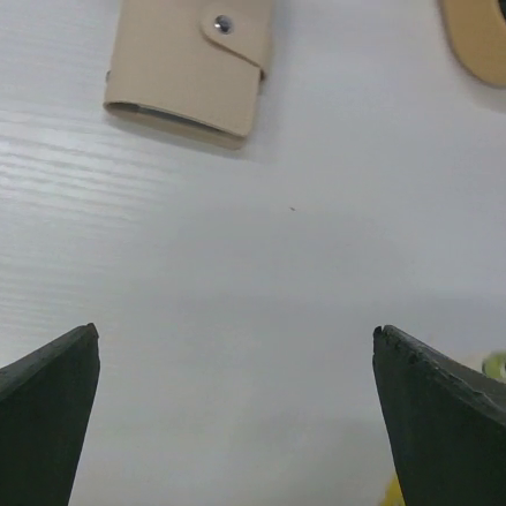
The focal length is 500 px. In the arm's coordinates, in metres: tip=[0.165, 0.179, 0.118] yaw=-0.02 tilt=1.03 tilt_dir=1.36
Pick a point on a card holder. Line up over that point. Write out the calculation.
Card holder: pixel (193, 46)
Where the gripper would land: (170, 335)
Gap right in the image ≈ 0.005 m
Gap up in the image ≈ 0.145 m
Image right, in the arm's axes = (cos(yaw), sin(yaw)) = (cos(-0.02), sin(-0.02)) = (1.000, -0.020)
Image up, in the arm's axes = (-sin(yaw), cos(yaw)) = (0.020, 1.000)
Move = gap right × image right + gap up × image up = 0.005 × (1.000, -0.020) + 0.145 × (0.020, 1.000) = (0.008, 0.145) m
Target = tip + move = (0.165, 0.179) + (0.008, 0.145) = (0.173, 0.324) m
Distance to move = √(0.008² + 0.145²) = 0.145 m
Lined up before moving (within 0.02 m)? 0.145 ≥ 0.02, so no
